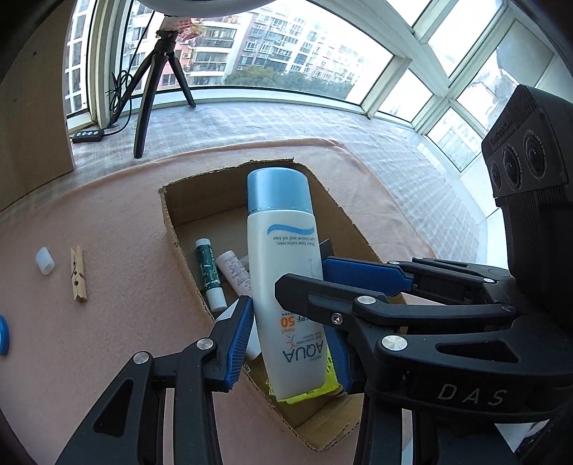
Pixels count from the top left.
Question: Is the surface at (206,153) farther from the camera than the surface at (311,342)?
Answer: yes

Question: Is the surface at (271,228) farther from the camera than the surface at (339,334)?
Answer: yes

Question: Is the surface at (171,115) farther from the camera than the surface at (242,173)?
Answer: yes

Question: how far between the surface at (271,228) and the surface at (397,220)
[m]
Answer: about 0.333 meters

